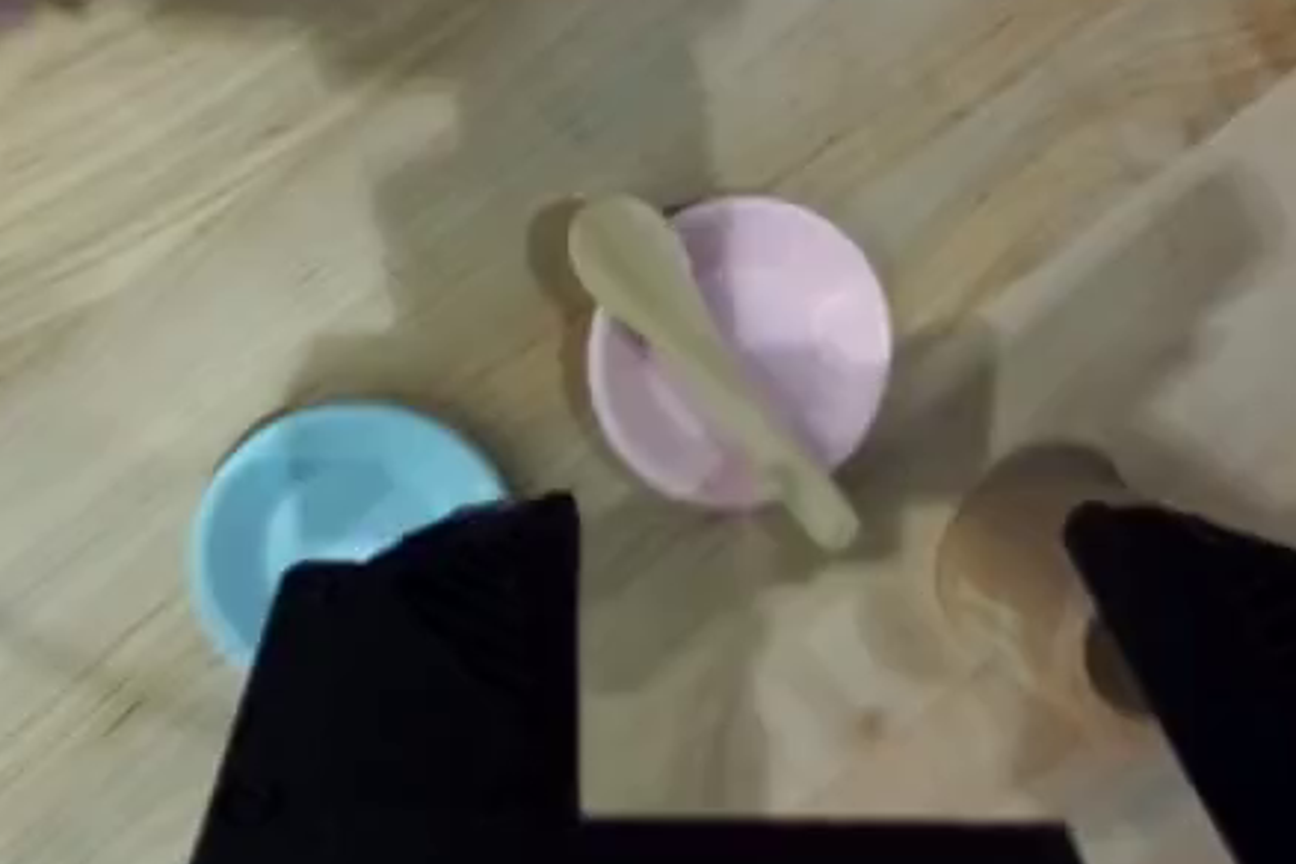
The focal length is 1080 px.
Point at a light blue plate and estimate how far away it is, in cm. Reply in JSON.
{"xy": [335, 513], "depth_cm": 26.9}
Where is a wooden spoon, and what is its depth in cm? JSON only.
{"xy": [714, 371], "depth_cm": 26.5}
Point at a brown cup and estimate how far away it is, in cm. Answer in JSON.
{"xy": [1037, 566], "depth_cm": 26.7}
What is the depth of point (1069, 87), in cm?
28.2
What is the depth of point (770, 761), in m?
0.314
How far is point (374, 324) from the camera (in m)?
0.264
